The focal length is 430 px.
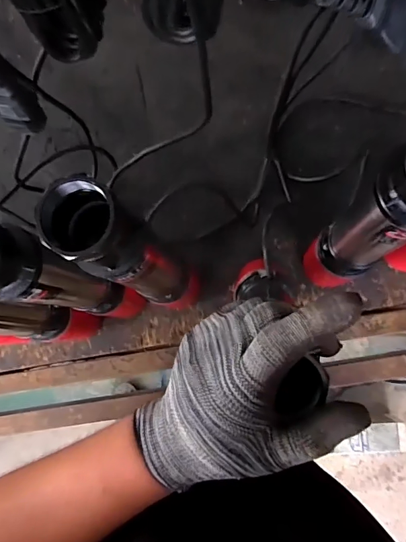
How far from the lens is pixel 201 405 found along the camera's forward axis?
0.245 meters

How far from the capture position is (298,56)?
552 mm

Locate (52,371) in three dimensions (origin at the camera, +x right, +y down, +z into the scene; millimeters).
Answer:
(-262, 176, 722)

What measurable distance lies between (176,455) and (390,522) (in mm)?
1331

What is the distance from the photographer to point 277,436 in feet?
0.813

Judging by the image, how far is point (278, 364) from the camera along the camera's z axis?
0.220 meters

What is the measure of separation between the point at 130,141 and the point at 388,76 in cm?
43.7

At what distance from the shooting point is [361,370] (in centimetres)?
66.8

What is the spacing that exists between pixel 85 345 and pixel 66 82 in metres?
0.465

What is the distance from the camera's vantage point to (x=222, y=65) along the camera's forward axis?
737 millimetres

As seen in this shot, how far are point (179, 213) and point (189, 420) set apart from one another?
1.571 feet

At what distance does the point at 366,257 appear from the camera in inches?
20.39

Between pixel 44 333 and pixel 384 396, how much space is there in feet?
4.050

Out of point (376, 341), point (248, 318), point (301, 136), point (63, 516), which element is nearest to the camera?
point (248, 318)

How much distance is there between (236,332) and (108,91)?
2.141 feet

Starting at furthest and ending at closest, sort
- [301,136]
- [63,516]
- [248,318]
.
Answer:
[301,136] → [63,516] → [248,318]

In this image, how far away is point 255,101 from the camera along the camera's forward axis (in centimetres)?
73.3

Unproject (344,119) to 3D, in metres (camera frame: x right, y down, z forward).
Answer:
(0.230, -0.244, 0.731)

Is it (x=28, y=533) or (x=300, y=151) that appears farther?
(x=300, y=151)

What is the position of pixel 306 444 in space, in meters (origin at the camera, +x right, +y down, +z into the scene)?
(0.061, 0.102, 0.244)

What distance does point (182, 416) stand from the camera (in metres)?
0.265

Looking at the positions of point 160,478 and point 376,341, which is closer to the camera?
point 160,478

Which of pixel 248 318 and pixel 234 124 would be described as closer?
pixel 248 318
